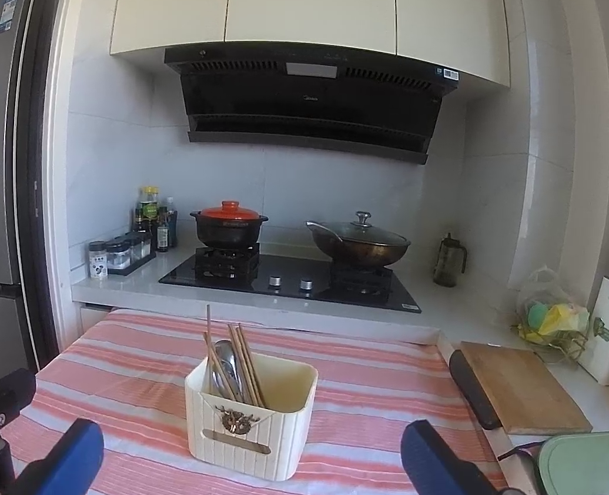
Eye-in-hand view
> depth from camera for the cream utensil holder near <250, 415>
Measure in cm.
About 39.3cm.
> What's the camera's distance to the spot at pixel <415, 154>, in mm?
About 1275mm.
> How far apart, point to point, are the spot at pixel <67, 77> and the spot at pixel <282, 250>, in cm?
About 100.6cm.
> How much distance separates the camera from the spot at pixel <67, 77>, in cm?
About 74.9cm.
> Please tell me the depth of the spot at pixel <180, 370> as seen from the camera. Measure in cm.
About 64.6cm.
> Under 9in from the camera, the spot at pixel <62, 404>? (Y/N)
N.
